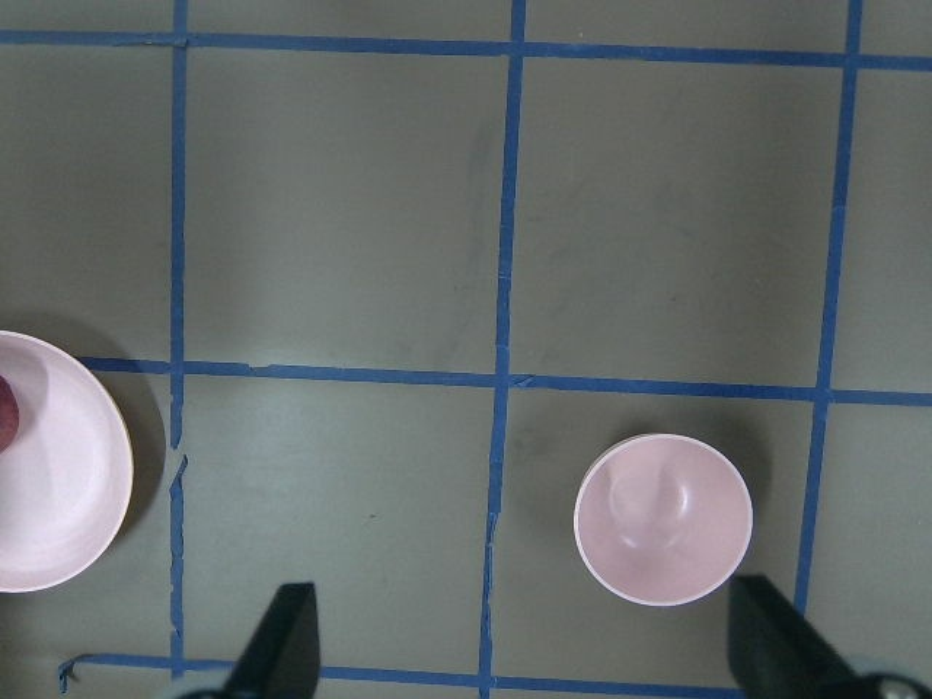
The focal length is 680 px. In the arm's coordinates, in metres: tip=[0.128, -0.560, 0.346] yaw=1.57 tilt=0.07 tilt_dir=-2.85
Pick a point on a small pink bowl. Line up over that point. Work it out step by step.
Small pink bowl: at (663, 516)
Going straight down, the gripper lands at: (499, 410)
Error right in the image ~ 0.122 m
Error up in the image ~ -0.083 m
Image right, in the arm's axes = (cos(yaw), sin(yaw)) = (cos(1.57), sin(1.57)) = (0.001, 1.000)
Image up, in the arm's axes = (-sin(yaw), cos(yaw)) = (-1.000, 0.001)
Move = error right * image right + error up * image up = 0.122 * (0.001, 1.000) + (-0.083) * (-1.000, 0.001) = (0.083, 0.122) m
New position = tip + move = (0.128, -0.560) + (0.083, 0.122) = (0.211, -0.438) m
Length of the move = sqrt(0.083**2 + 0.122**2) = 0.148 m
Already lined up (within 0.02 m)? 0.148 >= 0.02, so no
